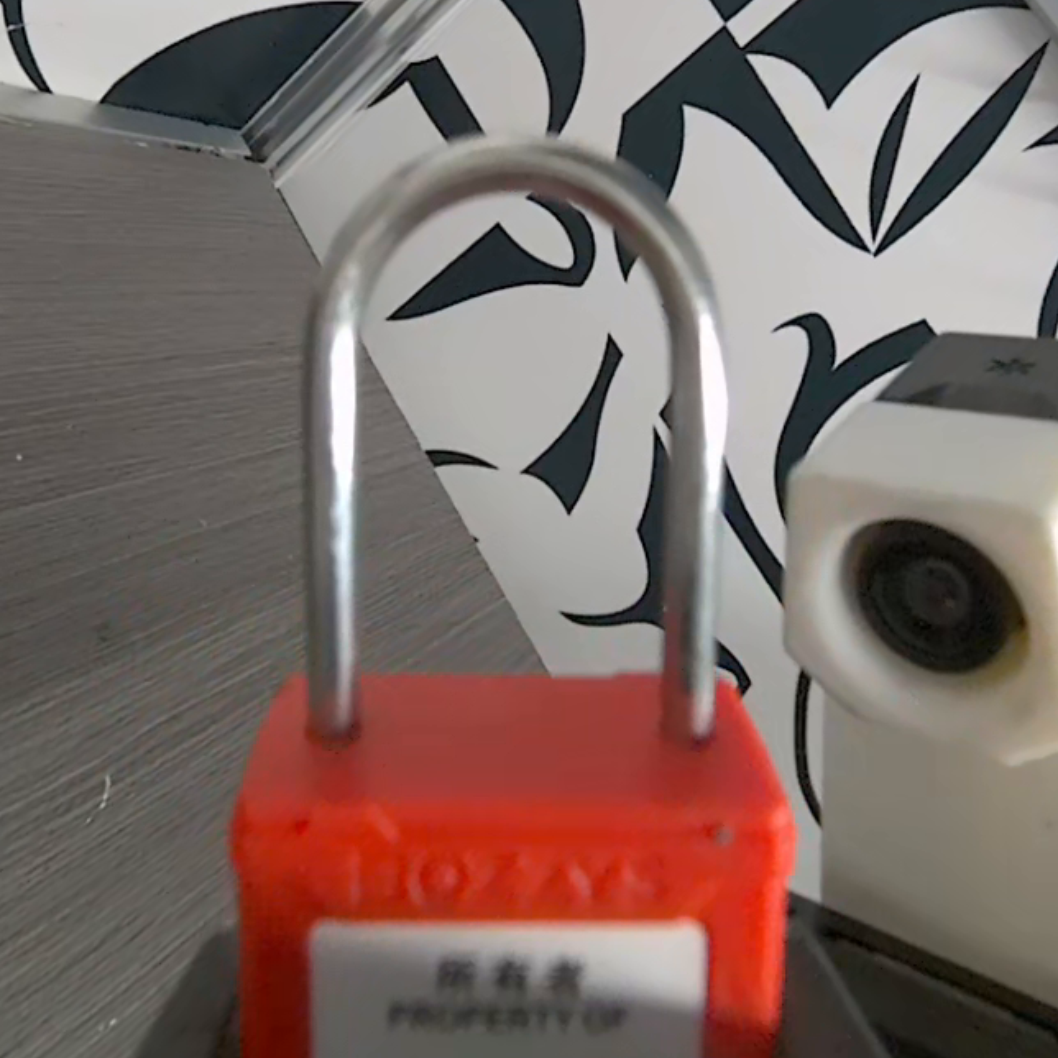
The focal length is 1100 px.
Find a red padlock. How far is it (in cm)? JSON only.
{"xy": [513, 850], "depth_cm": 7.2}
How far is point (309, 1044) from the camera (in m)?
0.07
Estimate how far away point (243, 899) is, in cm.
7.4
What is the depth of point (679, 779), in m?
0.08
